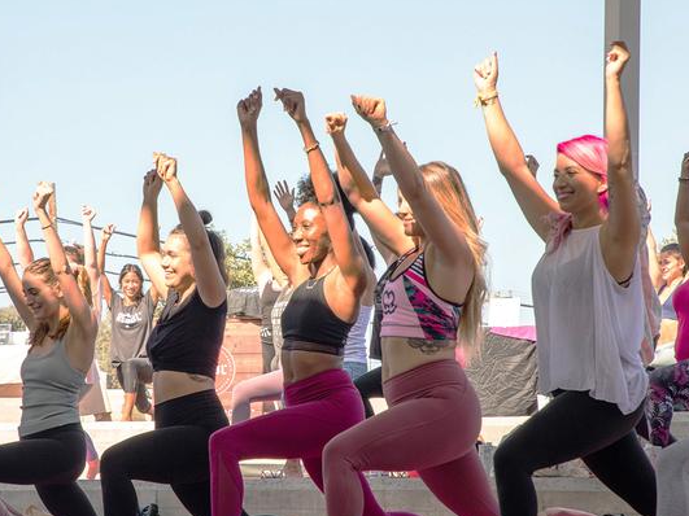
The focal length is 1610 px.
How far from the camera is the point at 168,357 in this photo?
7796 mm

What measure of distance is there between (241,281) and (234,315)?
1213 inches

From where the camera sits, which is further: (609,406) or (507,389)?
(507,389)

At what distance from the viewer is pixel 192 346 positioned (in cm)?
779

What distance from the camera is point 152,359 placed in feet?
26.0

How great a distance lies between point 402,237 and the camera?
7571mm

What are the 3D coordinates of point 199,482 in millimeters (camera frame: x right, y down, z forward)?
(-702, 1089, 7734)

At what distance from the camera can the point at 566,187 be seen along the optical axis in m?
6.59

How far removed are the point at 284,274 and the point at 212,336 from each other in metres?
0.83

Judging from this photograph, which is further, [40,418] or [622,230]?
[40,418]

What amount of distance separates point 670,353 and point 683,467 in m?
5.83

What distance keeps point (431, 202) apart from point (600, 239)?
724mm

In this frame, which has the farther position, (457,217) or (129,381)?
(129,381)

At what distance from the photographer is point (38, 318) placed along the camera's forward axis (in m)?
8.85

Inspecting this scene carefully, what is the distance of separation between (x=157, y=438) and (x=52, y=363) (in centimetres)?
128

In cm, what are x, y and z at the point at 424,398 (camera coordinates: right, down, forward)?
(34, 59, 680)

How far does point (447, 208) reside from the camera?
23.2 ft

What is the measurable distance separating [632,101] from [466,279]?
2.61m

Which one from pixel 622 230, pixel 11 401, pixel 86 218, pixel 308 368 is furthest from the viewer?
pixel 11 401

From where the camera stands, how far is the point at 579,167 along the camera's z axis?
6.59 m

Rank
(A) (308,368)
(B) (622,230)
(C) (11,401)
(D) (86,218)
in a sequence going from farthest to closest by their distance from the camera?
(C) (11,401)
(D) (86,218)
(A) (308,368)
(B) (622,230)

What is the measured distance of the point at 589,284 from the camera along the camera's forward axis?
6.40 metres

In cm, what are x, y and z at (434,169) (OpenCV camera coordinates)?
(40, -39, 715)
